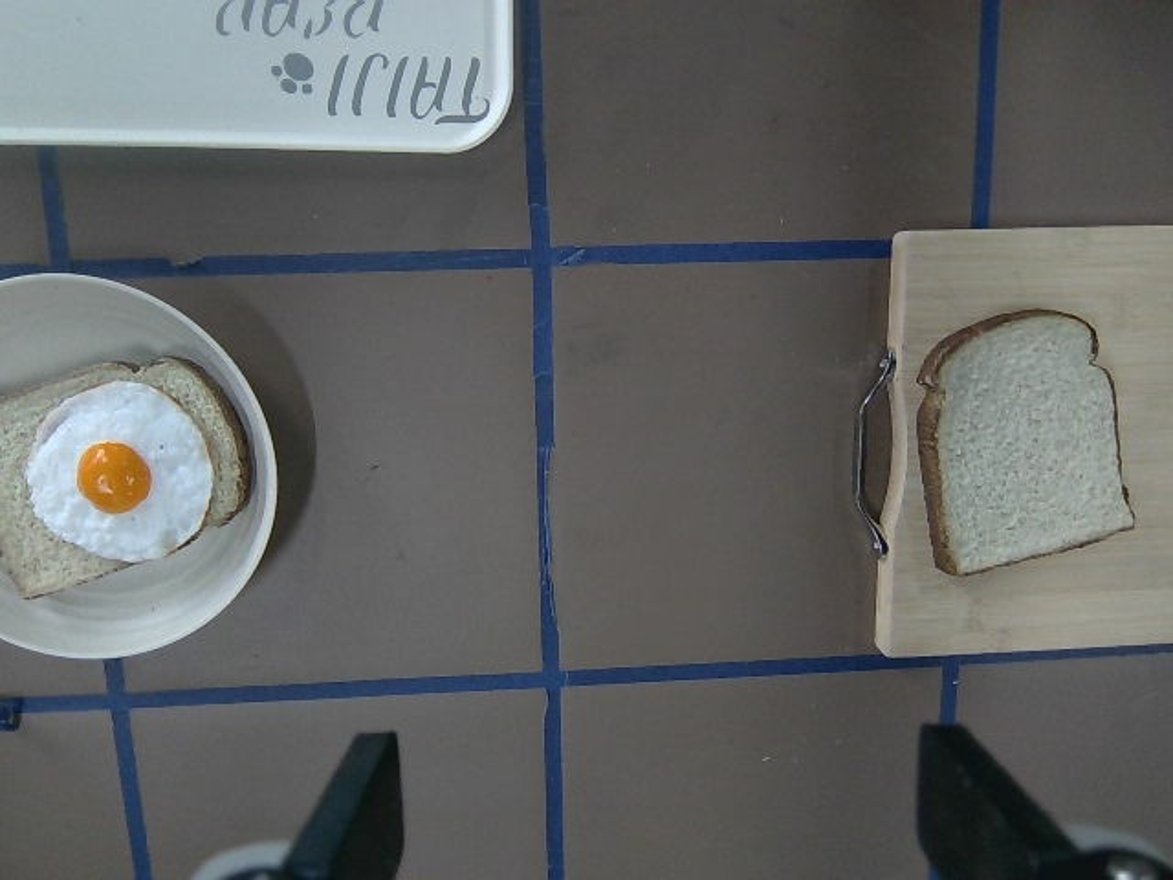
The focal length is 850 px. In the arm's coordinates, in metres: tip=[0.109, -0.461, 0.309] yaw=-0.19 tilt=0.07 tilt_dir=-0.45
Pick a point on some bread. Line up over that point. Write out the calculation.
Bread: pixel (1023, 440)
Going straight down, the gripper lands at: (577, 474)
Error right in the image ≈ 0.238 m
Error up in the image ≈ 0.013 m
Image right, in the arm's axes = (cos(yaw), sin(yaw)) = (cos(-0.19), sin(-0.19)) = (0.982, -0.189)
Image up, in the arm's axes = (-sin(yaw), cos(yaw)) = (0.189, 0.982)
Move = error right · image right + error up · image up = 0.238 · (0.982, -0.189) + 0.013 · (0.189, 0.982) = (0.236, -0.032) m
New position = tip + move = (0.109, -0.461) + (0.236, -0.032) = (0.345, -0.493) m
Length of the move = √(0.236² + (-0.032)²) = 0.238 m
Lined up before the move (within 0.02 m)? 0.238 ≥ 0.02, so no
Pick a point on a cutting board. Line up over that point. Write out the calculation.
Cutting board: pixel (1098, 613)
Going straight down, the gripper lands at: (577, 474)
Error right in the image ≈ 0.298 m
Error up in the image ≈ -0.091 m
Image right, in the arm's axes = (cos(yaw), sin(yaw)) = (cos(-0.19), sin(-0.19)) = (0.982, -0.189)
Image up, in the arm's axes = (-sin(yaw), cos(yaw)) = (0.189, 0.982)
Move = error right · image right + error up · image up = 0.298 · (0.982, -0.189) + (-0.091) · (0.189, 0.982) = (0.275, -0.146) m
New position = tip + move = (0.109, -0.461) + (0.275, -0.146) = (0.384, -0.607) m
Length of the move = √(0.275² + (-0.146)²) = 0.311 m
Lined up before the move (within 0.02 m)? 0.311 ≥ 0.02, so no
